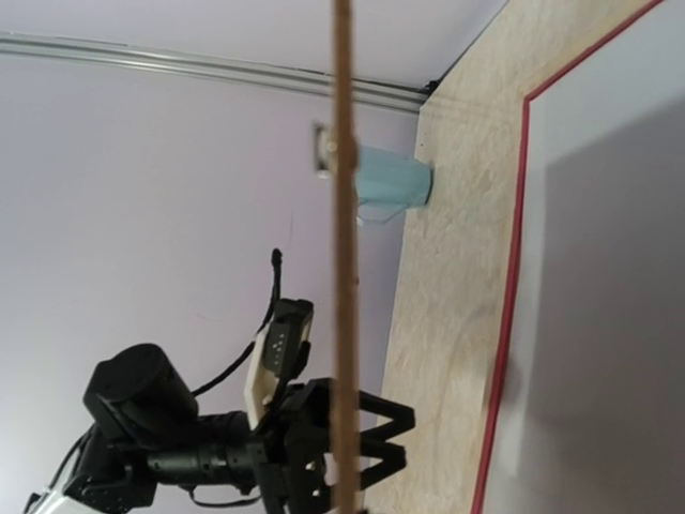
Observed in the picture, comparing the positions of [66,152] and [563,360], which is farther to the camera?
[66,152]

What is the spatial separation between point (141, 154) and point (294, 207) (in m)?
0.272

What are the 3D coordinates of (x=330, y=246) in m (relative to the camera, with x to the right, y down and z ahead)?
(-0.012, -0.017, 0.891)

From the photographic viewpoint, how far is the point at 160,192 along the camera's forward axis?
2.859 ft

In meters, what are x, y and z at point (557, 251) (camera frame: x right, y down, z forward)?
(0.147, -0.004, 0.351)

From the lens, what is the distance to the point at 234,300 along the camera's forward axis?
871 millimetres

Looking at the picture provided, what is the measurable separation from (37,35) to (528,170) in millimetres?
857

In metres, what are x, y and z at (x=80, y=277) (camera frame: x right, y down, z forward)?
(-0.422, 0.034, 0.847)

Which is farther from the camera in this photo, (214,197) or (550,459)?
(214,197)

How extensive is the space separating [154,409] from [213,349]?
1.664 ft

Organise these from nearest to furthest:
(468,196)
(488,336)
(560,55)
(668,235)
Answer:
(668,235), (560,55), (488,336), (468,196)

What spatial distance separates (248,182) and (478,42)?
17.19 inches

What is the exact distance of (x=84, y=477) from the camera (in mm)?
395

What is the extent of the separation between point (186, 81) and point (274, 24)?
230 millimetres

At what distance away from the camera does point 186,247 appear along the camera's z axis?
870mm

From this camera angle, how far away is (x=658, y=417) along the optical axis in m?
0.225

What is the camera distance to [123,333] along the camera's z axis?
850mm

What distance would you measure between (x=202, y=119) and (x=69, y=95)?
0.243 m

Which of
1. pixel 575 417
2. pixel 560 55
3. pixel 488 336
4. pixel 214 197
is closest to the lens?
pixel 575 417

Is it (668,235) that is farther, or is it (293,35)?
(293,35)

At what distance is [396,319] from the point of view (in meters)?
0.829

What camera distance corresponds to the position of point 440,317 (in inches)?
24.36

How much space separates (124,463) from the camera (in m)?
0.397
